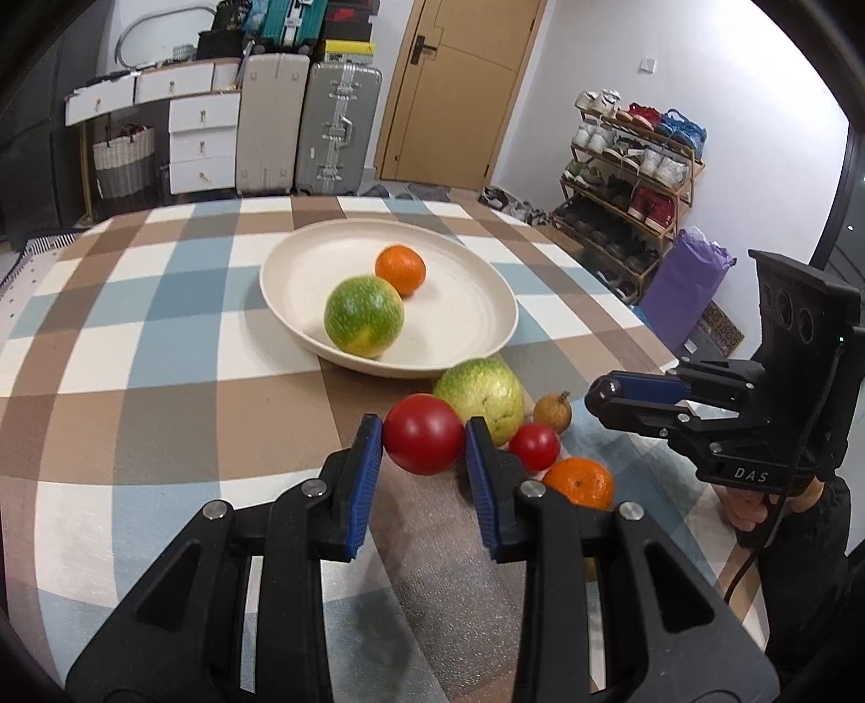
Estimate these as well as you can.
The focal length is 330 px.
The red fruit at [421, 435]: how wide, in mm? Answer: 30 mm
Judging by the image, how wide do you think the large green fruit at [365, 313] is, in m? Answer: Probably around 0.044 m.
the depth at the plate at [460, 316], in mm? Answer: It's about 269 mm away.
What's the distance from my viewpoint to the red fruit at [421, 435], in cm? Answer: That's 11.5 cm.
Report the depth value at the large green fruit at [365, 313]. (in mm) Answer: Somewhere near 175 mm.
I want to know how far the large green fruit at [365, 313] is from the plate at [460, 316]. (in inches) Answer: About 4.4 in.
